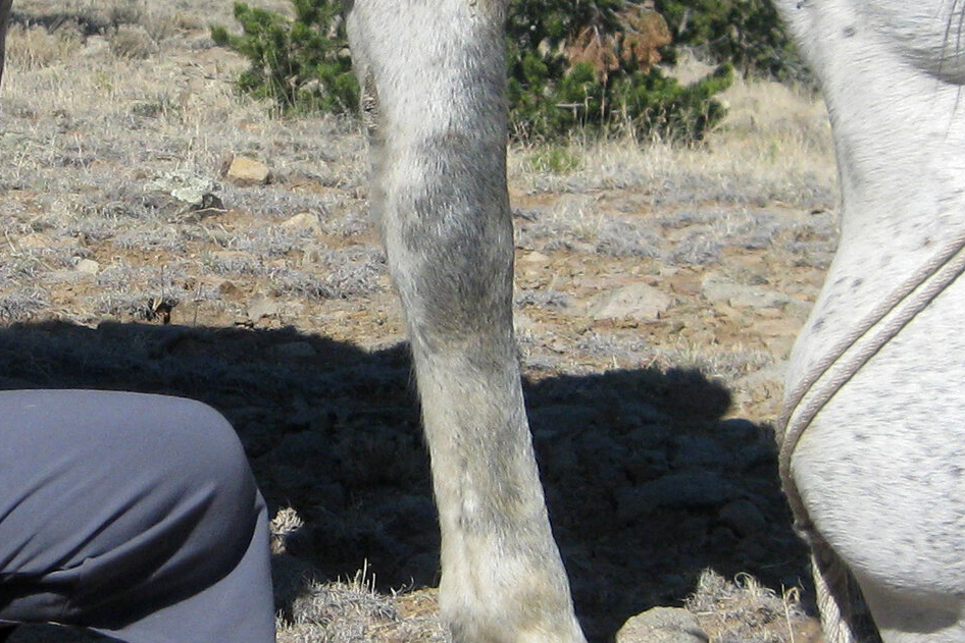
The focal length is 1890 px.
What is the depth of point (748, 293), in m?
5.242
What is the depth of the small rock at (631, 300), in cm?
518.0
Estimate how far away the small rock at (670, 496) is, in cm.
386.3
